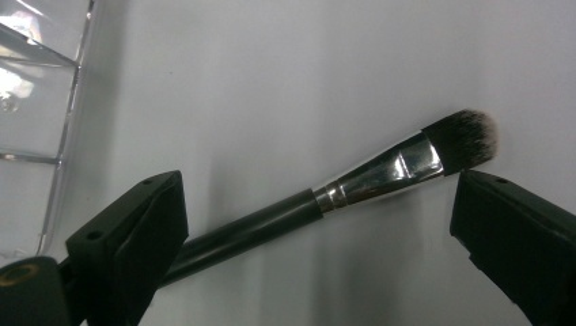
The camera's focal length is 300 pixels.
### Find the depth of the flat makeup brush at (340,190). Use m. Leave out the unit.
0.105

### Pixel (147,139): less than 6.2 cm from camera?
Nope

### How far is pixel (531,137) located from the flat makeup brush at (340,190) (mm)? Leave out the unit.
76

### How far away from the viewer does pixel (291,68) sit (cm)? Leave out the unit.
11.8

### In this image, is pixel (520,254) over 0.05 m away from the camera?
Yep

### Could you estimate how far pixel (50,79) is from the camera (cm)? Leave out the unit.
11.3

